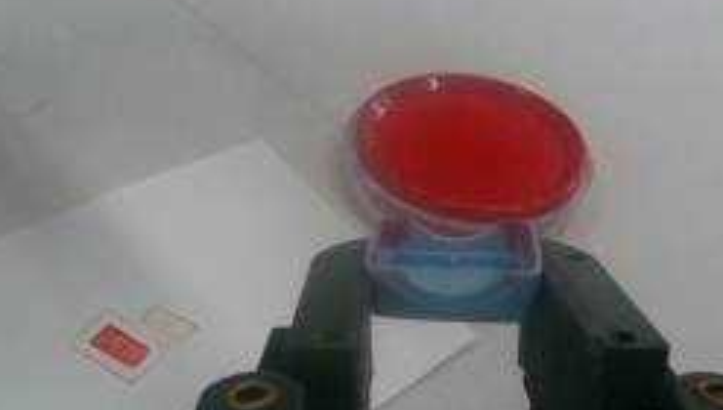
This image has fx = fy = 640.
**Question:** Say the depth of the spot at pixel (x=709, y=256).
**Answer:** approx. 19.2 centimeters

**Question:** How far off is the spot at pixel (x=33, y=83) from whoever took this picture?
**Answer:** approx. 24.3 centimeters

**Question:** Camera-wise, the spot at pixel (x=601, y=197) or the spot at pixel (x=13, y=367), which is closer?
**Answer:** the spot at pixel (x=13, y=367)

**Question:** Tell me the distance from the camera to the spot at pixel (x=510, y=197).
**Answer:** approx. 18.6 centimeters

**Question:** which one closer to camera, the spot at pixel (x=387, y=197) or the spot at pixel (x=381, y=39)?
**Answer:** the spot at pixel (x=387, y=197)

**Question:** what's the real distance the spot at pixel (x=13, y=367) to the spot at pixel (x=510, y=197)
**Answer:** approx. 13.7 centimeters

